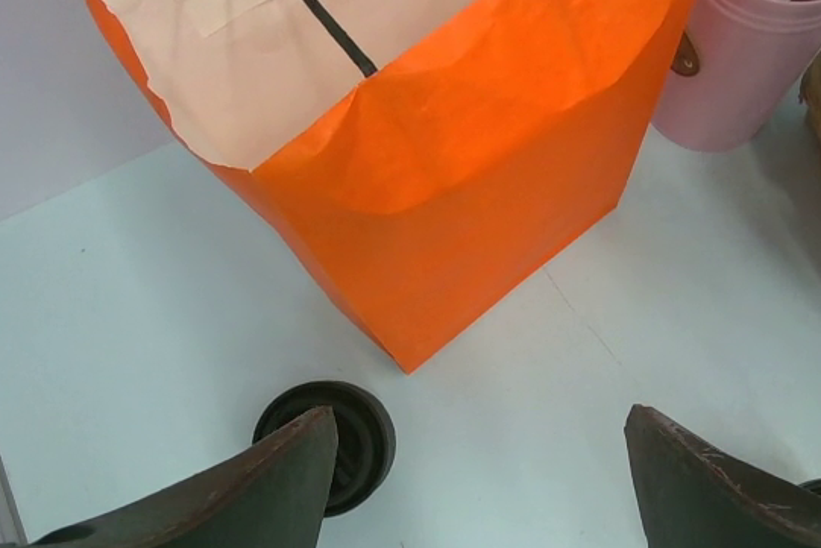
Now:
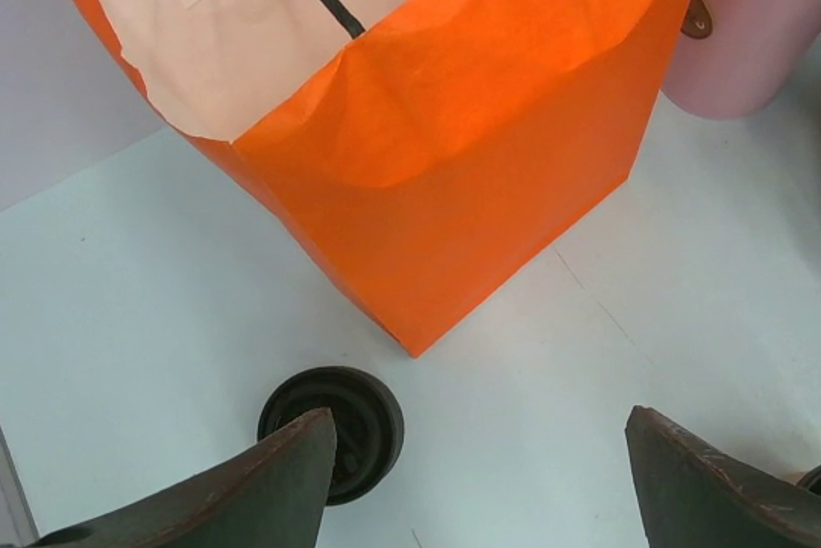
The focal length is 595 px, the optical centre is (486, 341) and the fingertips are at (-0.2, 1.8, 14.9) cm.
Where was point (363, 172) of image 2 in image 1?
[371, 199]
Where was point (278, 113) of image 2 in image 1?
[295, 144]
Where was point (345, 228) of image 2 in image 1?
[350, 251]
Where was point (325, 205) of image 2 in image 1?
[333, 230]
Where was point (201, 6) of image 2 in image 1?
[217, 36]
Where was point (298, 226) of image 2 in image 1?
[305, 249]
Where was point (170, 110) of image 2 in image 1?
[191, 137]
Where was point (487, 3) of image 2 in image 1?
[491, 47]
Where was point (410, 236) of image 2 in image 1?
[410, 258]
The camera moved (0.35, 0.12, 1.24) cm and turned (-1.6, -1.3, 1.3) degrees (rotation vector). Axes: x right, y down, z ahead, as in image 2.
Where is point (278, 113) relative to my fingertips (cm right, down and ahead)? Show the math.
In image 1: (295, 144)
Lens distortion: small
Corrected for the turn = (295, 144) rotated by (1.6, 1.3, -1.3) degrees = (303, 131)
Disparity in x = 303 - 278 = 25 px
Pixels from centre = 303 - 486 = -183 px
Depth = (focal length * move right - pixels from centre * move ahead) / disparity = (595 * 0.35 - (-183) * 1.24) / 25 = (208.25 - (-226.92)) / 25 = 435.17 / 25 = 17.4 cm
Right of the camera = (x - centre x) * depth / focal length = (278 - 486) * 17.4 / 595 = -6.1 cm
Down from the camera = (y - centre y) * depth / focal length = (113 - 341) * 17.4 / 595 = -6.7 cm
Offset = (right, down, depth) - fingertips = (-6.1, -6.7, 17.4) - (-0.2, 1.8, 14.9) = (-5.9, -8.5, 2.5) cm
Between the fingers? no
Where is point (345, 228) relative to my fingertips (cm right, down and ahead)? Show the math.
In image 1: (350, 251)
Lens distortion: small
Corrected for the turn = (350, 251) rotated by (1.6, 1.3, -1.3) degrees = (361, 237)
Disparity in x = 361 - 345 = 16 px
Pixels from centre = 361 - 486 = -125 px
Depth = (focal length * move right - pixels from centre * move ahead) / disparity = (595 * 0.35 - (-125) * 1.24) / 16 = (208.25 - (-155)) / 16 = 363.25 / 16 = 22.7 cm
Right of the camera = (x - centre x) * depth / focal length = (345 - 486) * 22.7 / 595 = -5.4 cm
Down from the camera = (y - centre y) * depth / focal length = (228 - 341) * 22.7 / 595 = -4.3 cm
Offset = (right, down, depth) - fingertips = (-5.4, -4.3, 22.7) - (-0.2, 1.8, 14.9) = (-5.2, -6.1, 7.8) cm
Between the fingers? no
